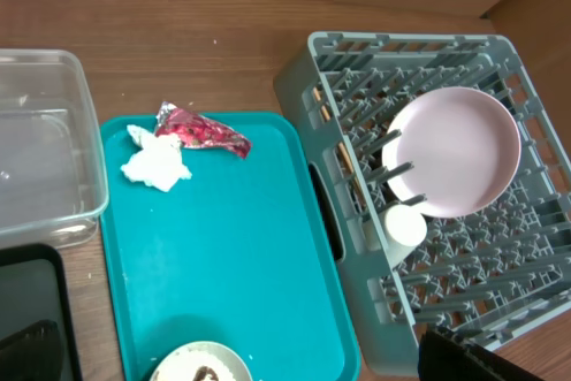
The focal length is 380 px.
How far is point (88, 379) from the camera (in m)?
0.402
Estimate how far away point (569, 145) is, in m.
0.815
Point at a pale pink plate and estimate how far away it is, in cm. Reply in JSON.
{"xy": [457, 142], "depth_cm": 54.1}
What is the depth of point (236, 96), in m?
0.584
